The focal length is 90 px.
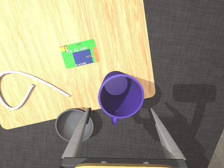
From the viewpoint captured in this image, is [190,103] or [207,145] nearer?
[190,103]

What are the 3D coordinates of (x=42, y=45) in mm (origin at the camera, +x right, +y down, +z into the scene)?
(-166, -93, 215)

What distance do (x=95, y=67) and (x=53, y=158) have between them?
1.012ft

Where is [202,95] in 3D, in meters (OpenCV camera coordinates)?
(0.255, 0.032, 0.254)

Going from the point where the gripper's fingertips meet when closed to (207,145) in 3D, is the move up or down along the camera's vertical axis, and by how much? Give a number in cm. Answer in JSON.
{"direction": "down", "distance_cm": 15.8}

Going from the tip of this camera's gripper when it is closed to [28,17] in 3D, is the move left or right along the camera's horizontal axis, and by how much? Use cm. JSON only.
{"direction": "left", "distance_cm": 20.2}

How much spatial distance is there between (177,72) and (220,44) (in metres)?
0.125

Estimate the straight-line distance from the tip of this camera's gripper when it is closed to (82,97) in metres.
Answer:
0.141

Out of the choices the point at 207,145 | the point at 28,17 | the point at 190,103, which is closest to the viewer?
the point at 28,17

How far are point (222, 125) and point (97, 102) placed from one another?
38.7 centimetres

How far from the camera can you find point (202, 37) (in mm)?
225

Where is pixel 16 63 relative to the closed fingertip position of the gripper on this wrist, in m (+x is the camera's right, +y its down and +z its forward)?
(-0.247, -0.088, 0.088)

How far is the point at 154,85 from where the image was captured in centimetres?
24.2

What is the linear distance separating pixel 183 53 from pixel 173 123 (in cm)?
19.9

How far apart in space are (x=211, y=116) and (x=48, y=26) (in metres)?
0.505

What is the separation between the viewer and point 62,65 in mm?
225

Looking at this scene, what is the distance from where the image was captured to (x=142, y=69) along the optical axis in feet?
0.766

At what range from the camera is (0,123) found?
0.815 ft

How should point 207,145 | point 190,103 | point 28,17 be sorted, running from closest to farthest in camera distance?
point 28,17 → point 190,103 → point 207,145

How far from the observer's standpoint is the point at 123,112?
14.9 centimetres

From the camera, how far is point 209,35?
0.224 m

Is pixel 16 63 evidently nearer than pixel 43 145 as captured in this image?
Yes

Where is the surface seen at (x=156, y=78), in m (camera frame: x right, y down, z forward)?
(0.121, -0.015, 0.240)

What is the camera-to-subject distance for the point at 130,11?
0.682 feet

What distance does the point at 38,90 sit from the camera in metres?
0.235

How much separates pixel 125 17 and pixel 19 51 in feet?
0.874
